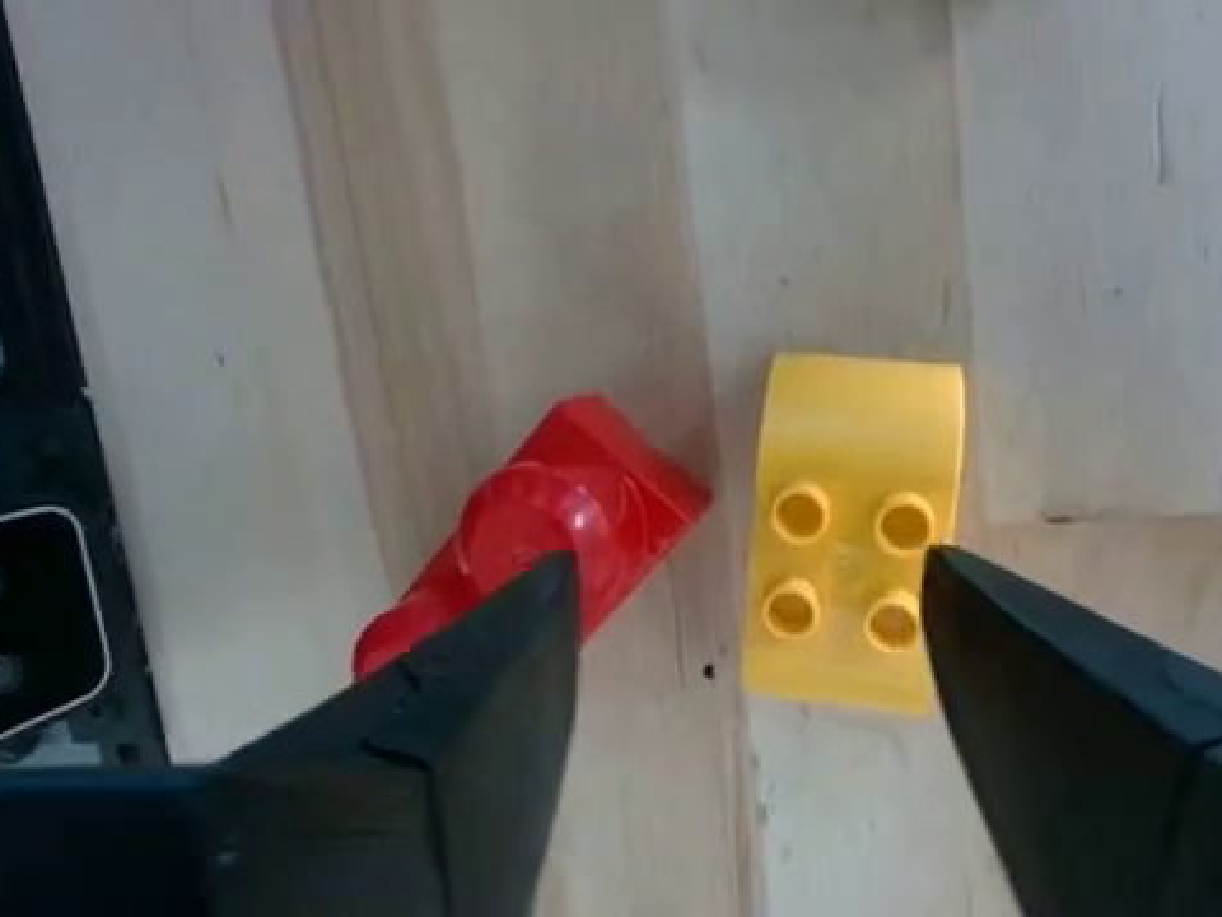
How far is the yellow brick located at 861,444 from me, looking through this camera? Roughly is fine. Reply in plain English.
The yellow brick located at 861,444 is at a depth of 13 centimeters.

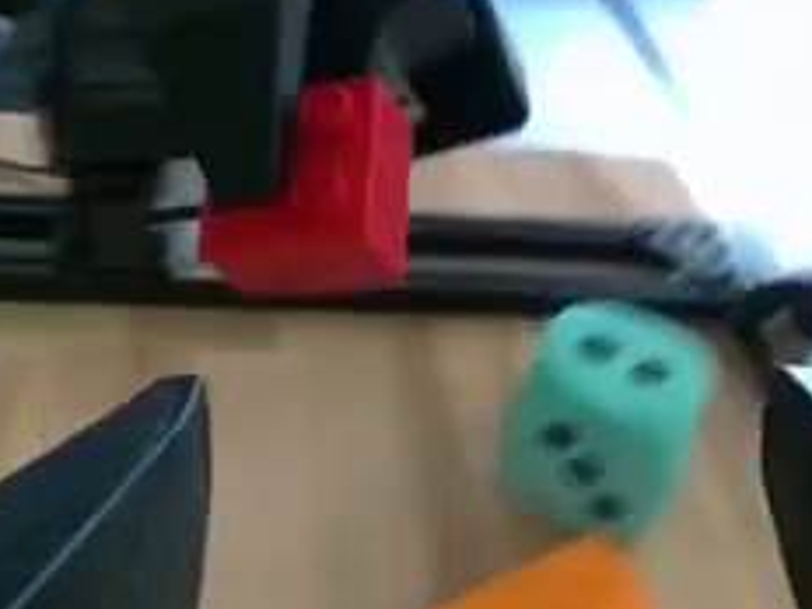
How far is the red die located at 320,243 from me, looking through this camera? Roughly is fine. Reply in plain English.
The red die located at 320,243 is at a depth of 19 centimeters.

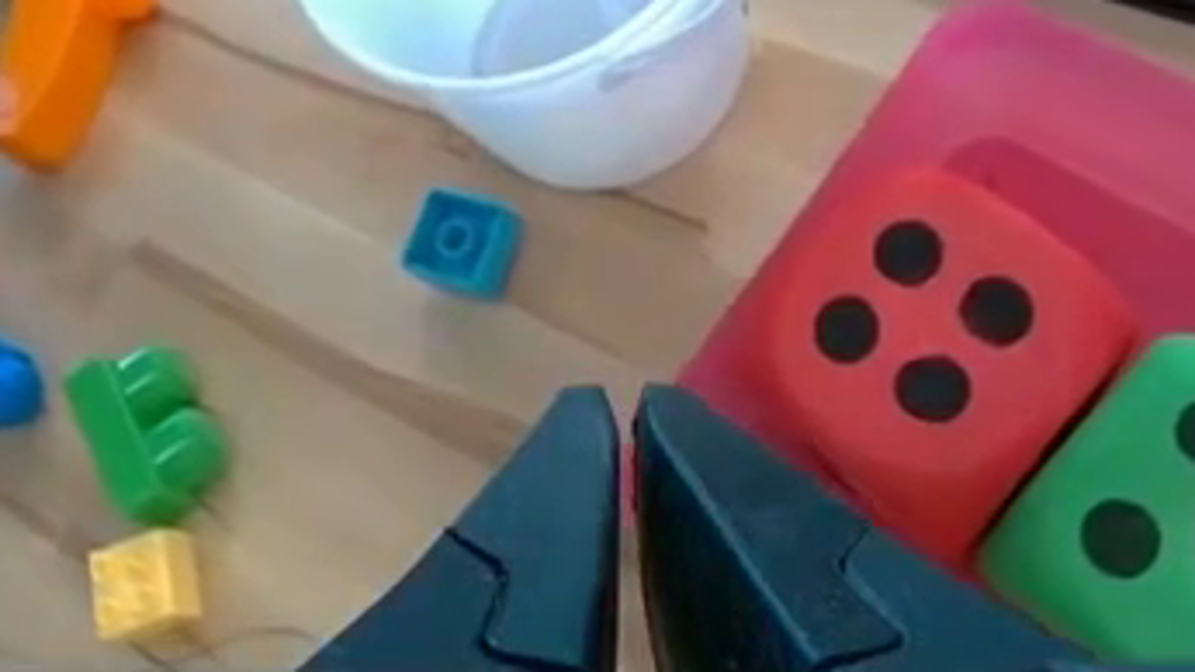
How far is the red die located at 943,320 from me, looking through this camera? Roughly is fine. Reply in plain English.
The red die located at 943,320 is at a depth of 28 centimeters.

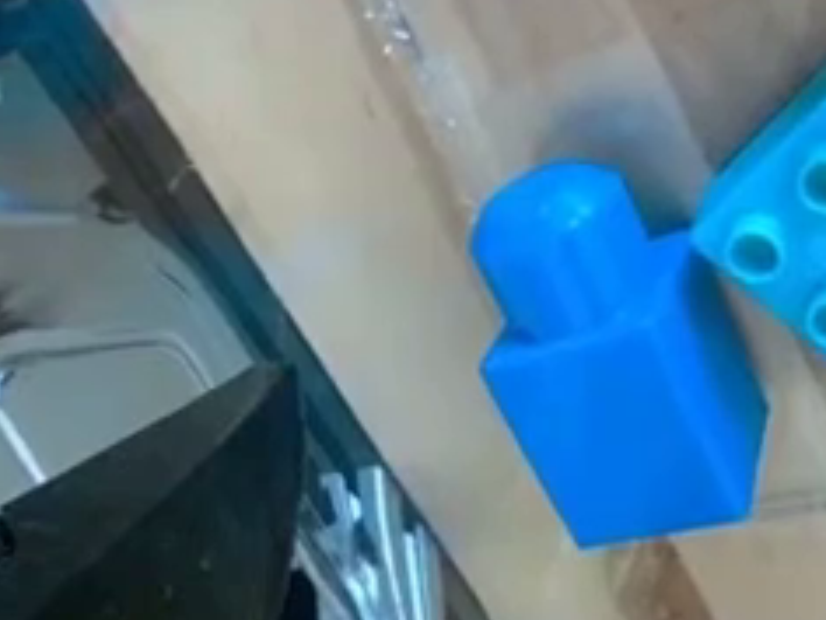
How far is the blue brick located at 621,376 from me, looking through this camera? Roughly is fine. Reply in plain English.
The blue brick located at 621,376 is at a depth of 18 centimeters.

